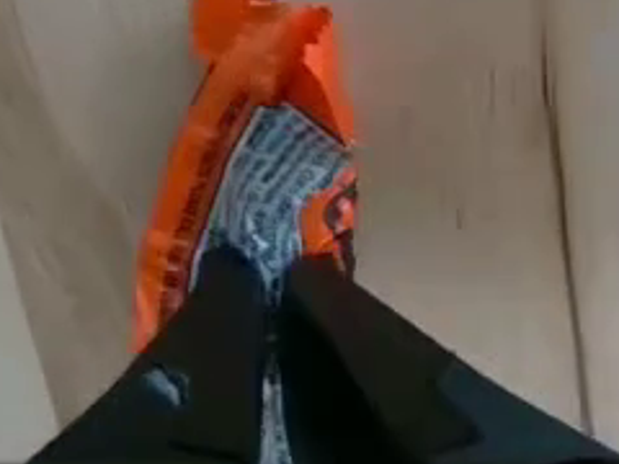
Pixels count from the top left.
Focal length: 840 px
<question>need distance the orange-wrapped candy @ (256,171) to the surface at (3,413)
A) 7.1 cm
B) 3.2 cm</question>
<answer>A)</answer>
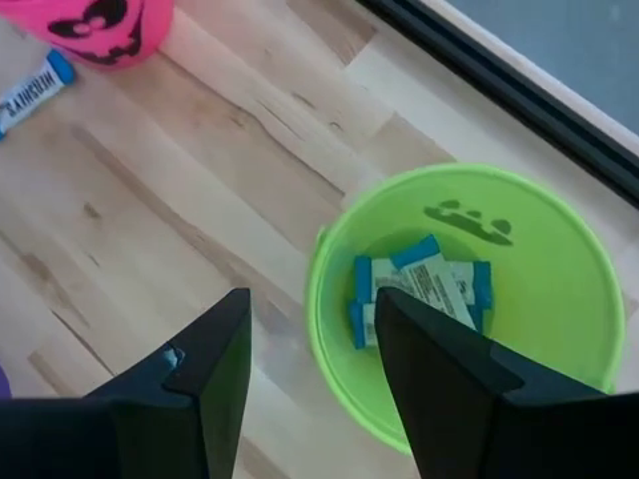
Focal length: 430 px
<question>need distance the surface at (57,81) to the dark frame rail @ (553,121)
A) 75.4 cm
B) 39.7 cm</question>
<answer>B)</answer>
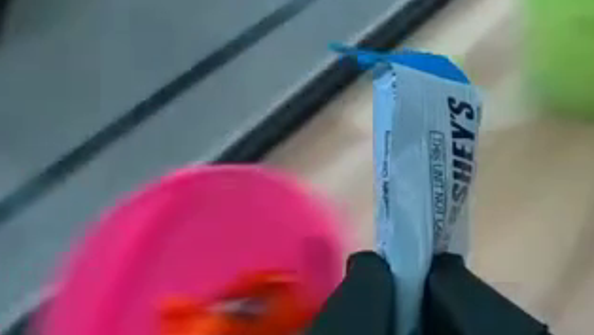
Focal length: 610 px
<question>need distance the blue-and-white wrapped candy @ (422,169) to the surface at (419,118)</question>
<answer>0.9 cm</answer>
